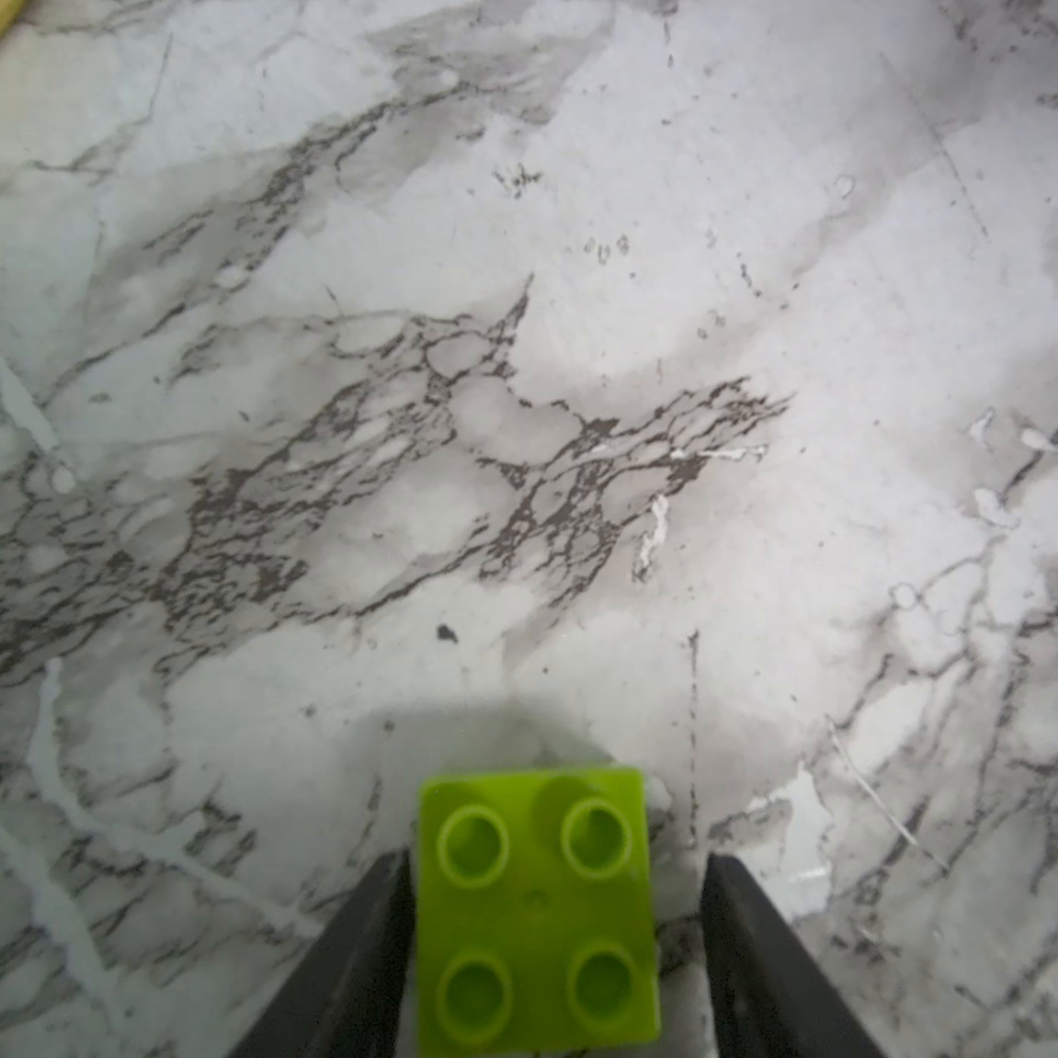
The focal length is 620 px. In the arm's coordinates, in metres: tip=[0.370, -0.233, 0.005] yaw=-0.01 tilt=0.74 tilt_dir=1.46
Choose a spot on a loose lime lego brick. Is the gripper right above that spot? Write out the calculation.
Loose lime lego brick: at (538, 916)
Spot straight below the gripper: (549, 885)
Gap right in the picture ≈ -0.003 m
Gap up in the picture ≈ 0.000 m
Picture right, in the arm's axes = (cos(yaw), sin(yaw)) = (cos(-0.01), sin(-0.01)) = (1.000, -0.010)
Picture up, in the arm's axes = (-sin(yaw), cos(yaw)) = (0.010, 1.000)
Move = gap right · picture right + gap up · picture up = -0.003 · (1.000, -0.010) + 0.000 · (0.010, 1.000) = (-0.003, 0.000) m
Goal = tip + move = (0.370, -0.233) + (-0.003, 0.000) = (0.367, -0.233) m
Distance to move = √((-0.003)² + 0.000²) = 0.003 m
Lined up (within 0.02 m)? 0.003 < 0.02, so yes
